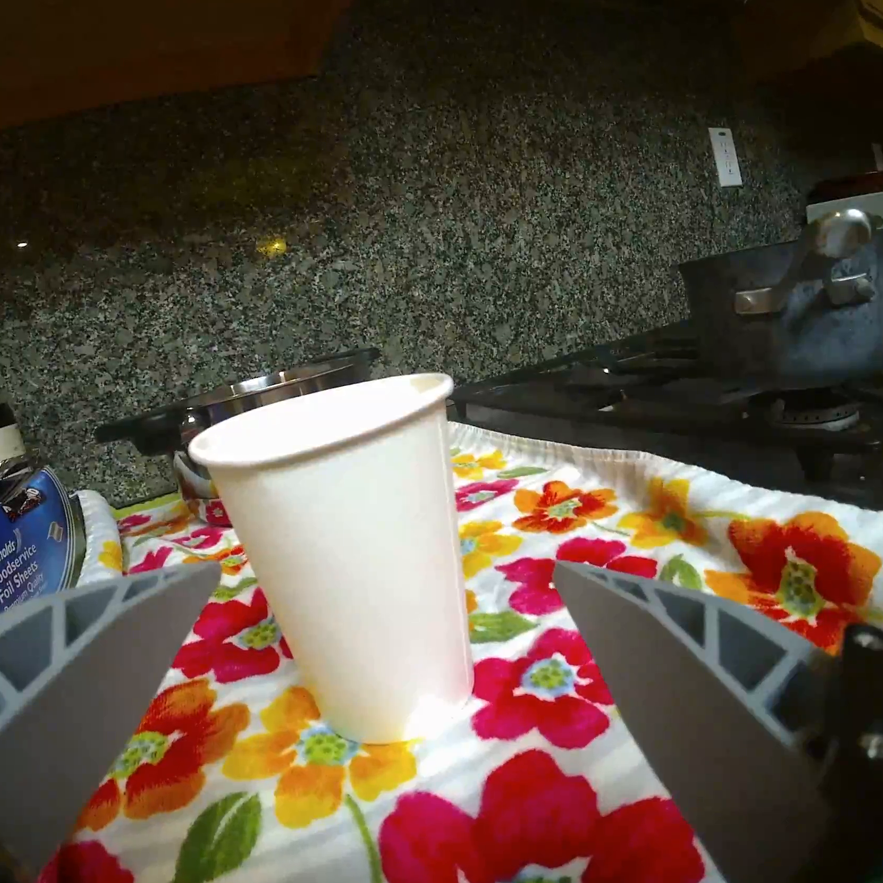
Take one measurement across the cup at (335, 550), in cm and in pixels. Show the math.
Actual span ≈ 12.5 cm
Edges: (318, 392), (357, 741)
Span in the image = √((357 - 318)² + (741 - 392)²) = 351 px
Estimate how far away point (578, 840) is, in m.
0.11
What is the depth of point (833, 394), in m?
0.30
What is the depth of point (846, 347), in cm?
27.4
